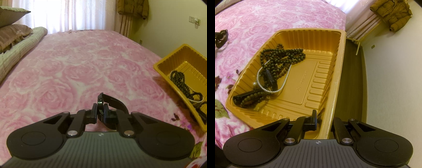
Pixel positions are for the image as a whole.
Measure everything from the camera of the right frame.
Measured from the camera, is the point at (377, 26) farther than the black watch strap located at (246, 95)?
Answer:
Yes
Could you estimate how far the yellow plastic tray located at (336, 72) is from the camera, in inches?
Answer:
Around 6 inches
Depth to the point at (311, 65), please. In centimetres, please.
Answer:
Around 26 centimetres
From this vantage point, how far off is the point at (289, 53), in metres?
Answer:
Around 0.26 metres
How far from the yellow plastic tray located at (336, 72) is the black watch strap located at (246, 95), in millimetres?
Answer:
Around 190 millimetres
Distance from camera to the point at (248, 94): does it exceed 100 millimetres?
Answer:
Yes
